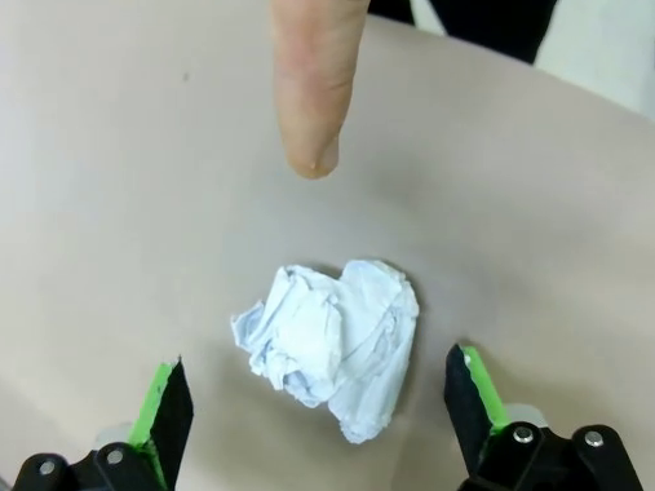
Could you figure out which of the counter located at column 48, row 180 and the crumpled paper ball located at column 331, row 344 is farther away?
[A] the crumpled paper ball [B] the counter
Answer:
B
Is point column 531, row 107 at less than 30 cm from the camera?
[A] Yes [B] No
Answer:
A
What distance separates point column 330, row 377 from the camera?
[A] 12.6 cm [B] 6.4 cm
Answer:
A
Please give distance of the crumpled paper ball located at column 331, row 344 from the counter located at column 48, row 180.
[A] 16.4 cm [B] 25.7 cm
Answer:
A
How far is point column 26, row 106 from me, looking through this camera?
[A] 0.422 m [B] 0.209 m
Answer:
B
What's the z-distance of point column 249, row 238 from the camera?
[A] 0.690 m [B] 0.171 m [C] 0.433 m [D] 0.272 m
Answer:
B
